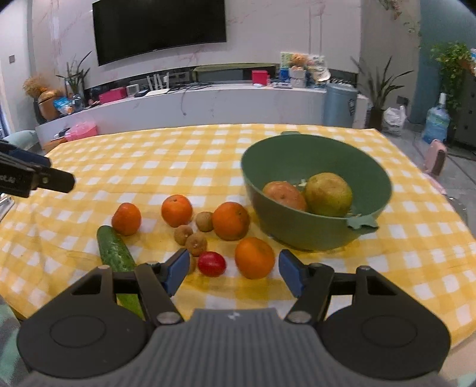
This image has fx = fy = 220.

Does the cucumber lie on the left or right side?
left

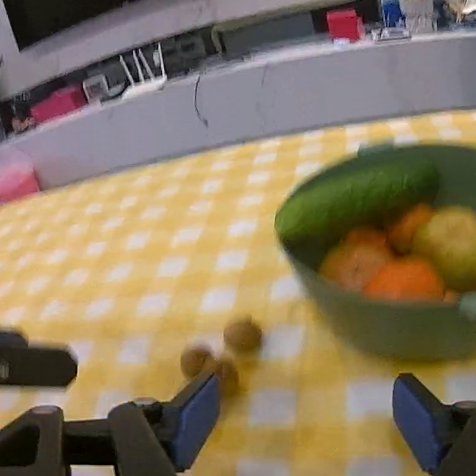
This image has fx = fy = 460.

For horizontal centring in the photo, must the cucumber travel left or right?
left

